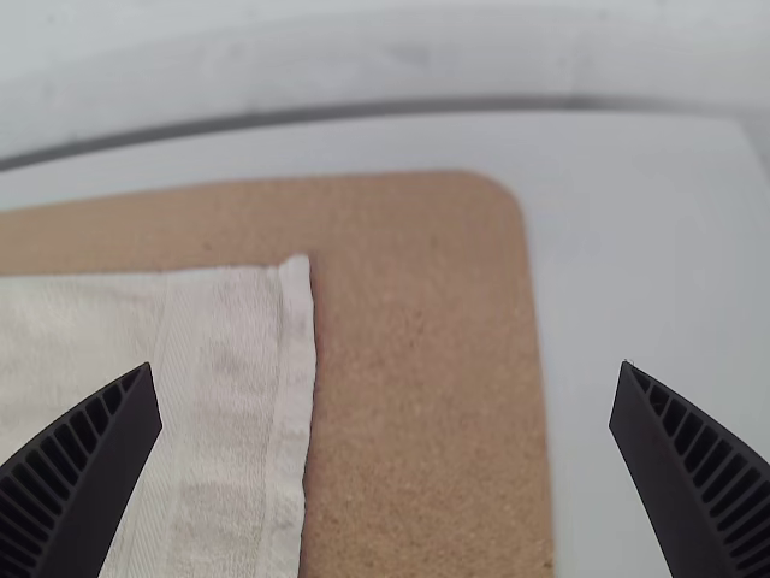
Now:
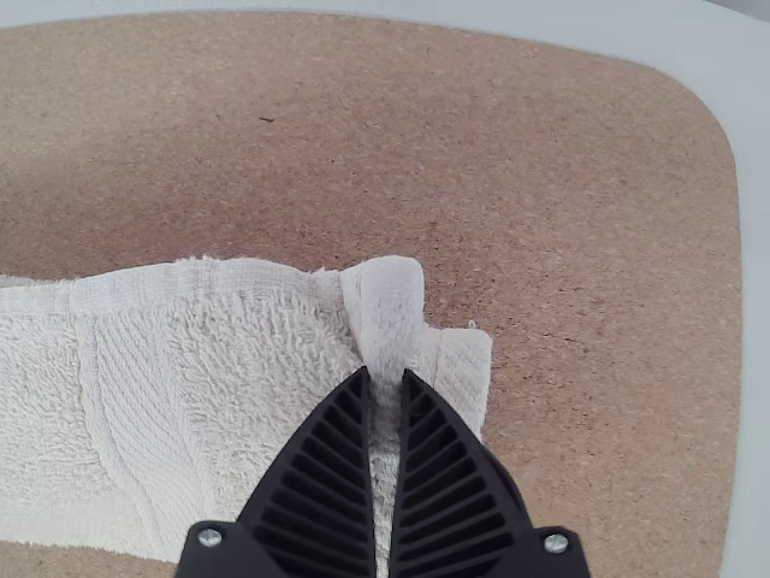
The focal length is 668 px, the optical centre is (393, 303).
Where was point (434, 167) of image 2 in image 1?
[311, 255]
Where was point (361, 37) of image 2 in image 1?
[266, 187]
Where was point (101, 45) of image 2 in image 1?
[105, 207]
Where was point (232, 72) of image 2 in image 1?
[189, 217]
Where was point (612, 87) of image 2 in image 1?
[428, 186]
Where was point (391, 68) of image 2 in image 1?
[284, 202]
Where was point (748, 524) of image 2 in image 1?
[562, 443]
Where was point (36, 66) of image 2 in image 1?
[63, 222]
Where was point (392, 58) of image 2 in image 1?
[285, 196]
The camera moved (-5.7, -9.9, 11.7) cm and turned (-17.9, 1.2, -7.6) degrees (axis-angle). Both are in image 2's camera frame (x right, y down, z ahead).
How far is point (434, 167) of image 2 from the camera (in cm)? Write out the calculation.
Match in image 1: (311, 255)
Lens distortion: small
Corrected for the turn = (311, 255) rotated by (17.9, -1.2, 7.6) degrees = (312, 20)
Shift in y = 20 - 167 = -147 px
Pixels from centre = 20 - 303 = -283 px
Depth = (focal length * move down - pixels from centre * move ahead) / shift = (668 * (-9.9) - (-283) * 11.7) / (-147) = (-6613.2 - (-3311.1)) / (-147) = -3302.1 / (-147) = 22.5 cm
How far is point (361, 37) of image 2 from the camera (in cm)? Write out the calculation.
Match in image 1: (266, 187)
Lens distortion: too large to triangulate
Depth by eye ~ 24.4 cm
